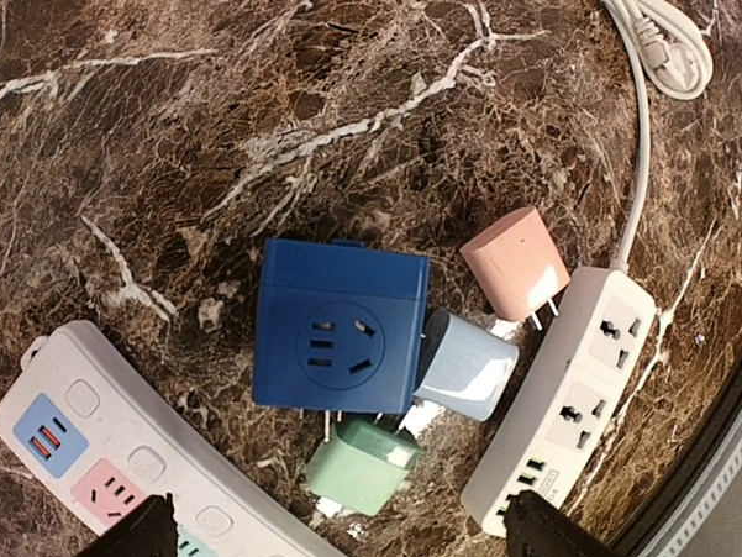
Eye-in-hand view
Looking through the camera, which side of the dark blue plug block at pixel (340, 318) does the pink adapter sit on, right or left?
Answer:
Right
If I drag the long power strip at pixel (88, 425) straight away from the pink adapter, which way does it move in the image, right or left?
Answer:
Left
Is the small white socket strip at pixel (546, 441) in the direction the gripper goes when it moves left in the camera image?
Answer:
No
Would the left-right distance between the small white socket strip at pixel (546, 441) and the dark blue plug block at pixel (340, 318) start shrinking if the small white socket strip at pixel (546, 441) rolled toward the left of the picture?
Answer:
Yes
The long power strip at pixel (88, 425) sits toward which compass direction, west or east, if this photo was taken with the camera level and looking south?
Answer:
East
